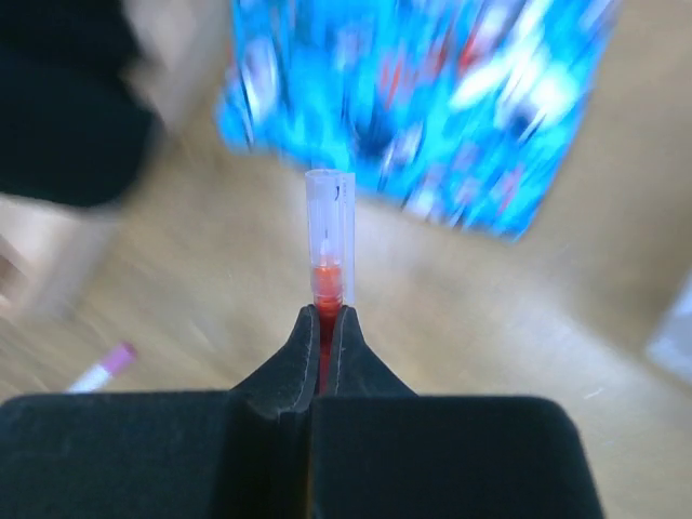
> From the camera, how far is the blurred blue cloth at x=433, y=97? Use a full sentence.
Along the camera's viewing axis, the blurred blue cloth at x=433, y=97 is 337 mm out.
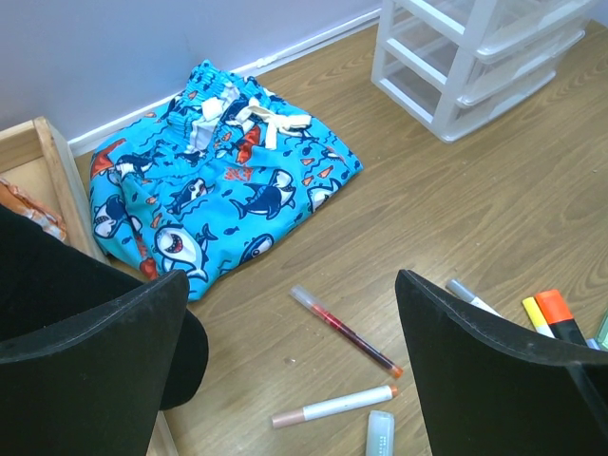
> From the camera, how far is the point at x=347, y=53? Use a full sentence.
Along the camera's viewing axis, the point at x=347, y=53 is 613 mm out.
